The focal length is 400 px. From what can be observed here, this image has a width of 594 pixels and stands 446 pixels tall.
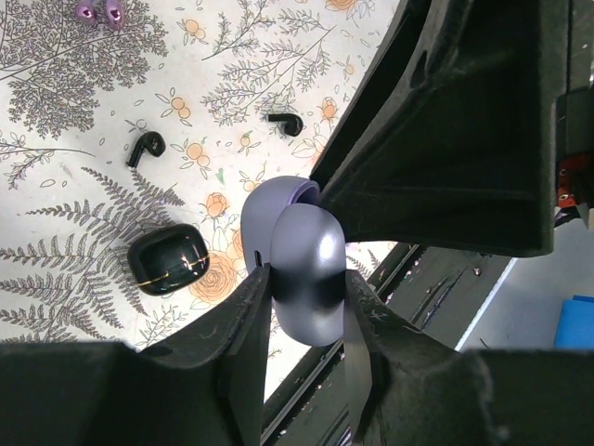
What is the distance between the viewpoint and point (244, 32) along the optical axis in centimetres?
32.9

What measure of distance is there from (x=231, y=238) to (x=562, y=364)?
0.302m

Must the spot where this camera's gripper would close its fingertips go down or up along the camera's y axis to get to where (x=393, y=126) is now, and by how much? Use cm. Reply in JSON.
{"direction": "up", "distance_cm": 4.6}

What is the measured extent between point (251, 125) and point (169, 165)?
7.5cm

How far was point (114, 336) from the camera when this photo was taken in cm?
28.4

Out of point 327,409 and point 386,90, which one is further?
point 327,409

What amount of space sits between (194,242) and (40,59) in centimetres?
15.2

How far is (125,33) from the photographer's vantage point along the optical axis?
0.936 ft

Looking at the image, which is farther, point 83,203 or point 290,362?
point 290,362

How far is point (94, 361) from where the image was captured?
0.034 m

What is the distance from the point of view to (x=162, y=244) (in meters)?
0.279

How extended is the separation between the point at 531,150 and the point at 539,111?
0.053ft

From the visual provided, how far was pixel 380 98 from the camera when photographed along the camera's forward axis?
0.138 m

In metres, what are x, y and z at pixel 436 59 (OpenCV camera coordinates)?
(0.030, -0.035, 0.085)

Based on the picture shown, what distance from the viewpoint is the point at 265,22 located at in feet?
1.108

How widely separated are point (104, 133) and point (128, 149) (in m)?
0.018

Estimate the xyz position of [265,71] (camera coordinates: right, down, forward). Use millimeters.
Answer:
(-26, -128, 338)

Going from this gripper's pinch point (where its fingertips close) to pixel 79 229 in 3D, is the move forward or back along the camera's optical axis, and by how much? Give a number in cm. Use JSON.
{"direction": "forward", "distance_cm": 12.3}

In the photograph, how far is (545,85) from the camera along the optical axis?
0.257 ft

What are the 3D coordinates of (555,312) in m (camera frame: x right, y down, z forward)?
(0.381, 0.132, 0.568)

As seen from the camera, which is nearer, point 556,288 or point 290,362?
point 290,362

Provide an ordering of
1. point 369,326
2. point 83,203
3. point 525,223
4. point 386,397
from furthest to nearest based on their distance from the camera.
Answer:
point 83,203
point 525,223
point 369,326
point 386,397

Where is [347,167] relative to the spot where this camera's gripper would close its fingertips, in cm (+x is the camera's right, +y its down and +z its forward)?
(1.2, -3.8, -2.4)

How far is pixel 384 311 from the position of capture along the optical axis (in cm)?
10.0

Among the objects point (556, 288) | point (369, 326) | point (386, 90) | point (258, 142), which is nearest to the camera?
point (369, 326)

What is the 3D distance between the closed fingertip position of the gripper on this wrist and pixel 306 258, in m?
0.017

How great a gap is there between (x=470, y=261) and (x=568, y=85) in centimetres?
42.5
